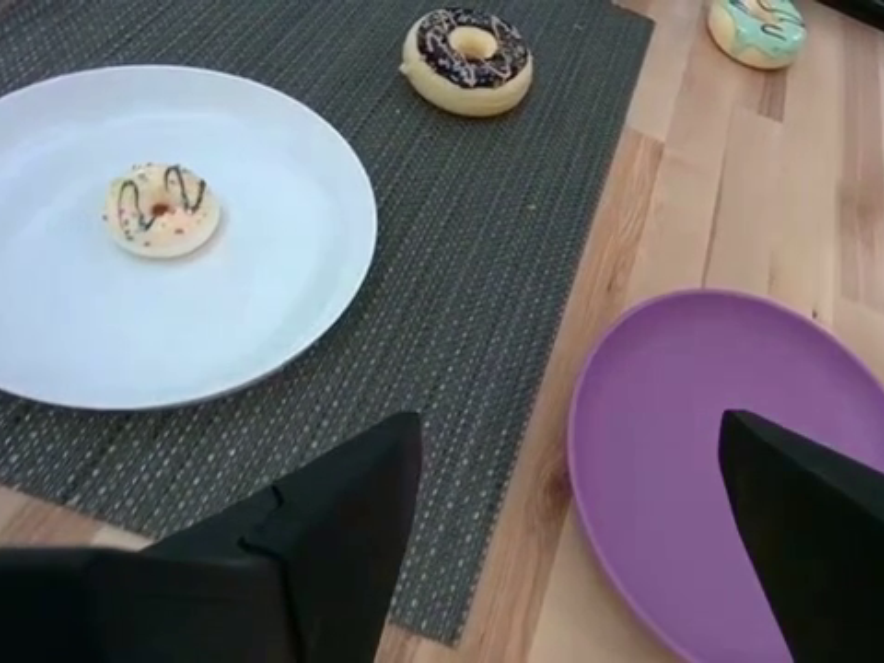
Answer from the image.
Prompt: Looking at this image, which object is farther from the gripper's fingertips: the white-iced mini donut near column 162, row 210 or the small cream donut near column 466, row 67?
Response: the small cream donut

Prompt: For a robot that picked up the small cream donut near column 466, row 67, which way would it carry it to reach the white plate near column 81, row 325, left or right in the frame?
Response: left

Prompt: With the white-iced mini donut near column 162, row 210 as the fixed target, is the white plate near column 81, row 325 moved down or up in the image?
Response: up

